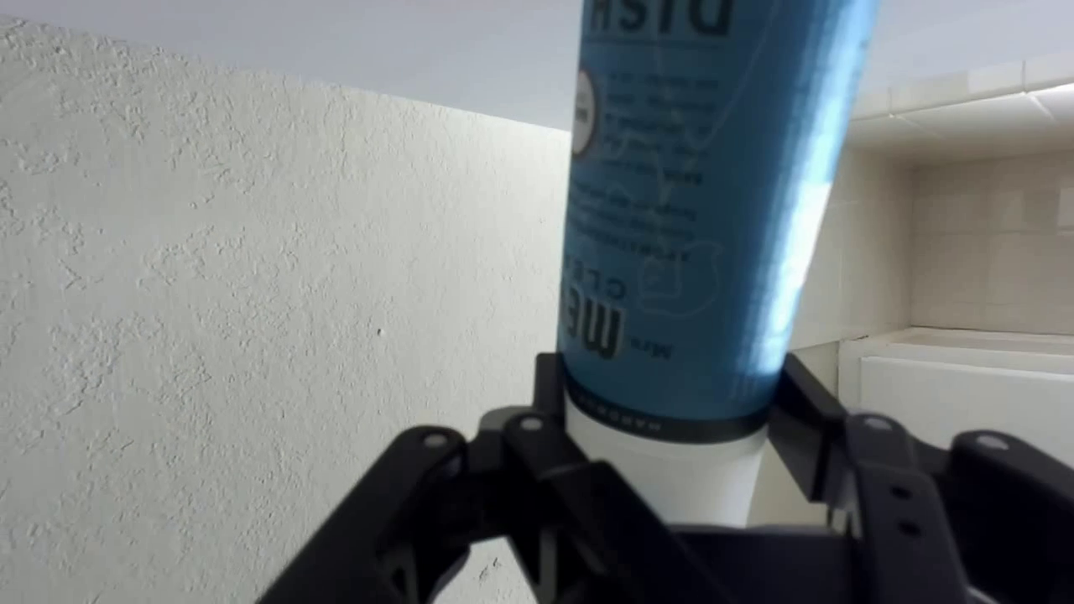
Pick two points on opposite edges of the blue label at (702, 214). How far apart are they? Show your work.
Actual span ~ 5.1 cm
Edge pixels: (568, 203), (818, 224)
Apparent span = sqrt((818 - 568)**2 + (224 - 203)**2) = 251 px
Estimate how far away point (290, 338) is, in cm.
46.2
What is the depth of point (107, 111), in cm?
37.7
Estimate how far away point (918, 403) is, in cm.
100.5
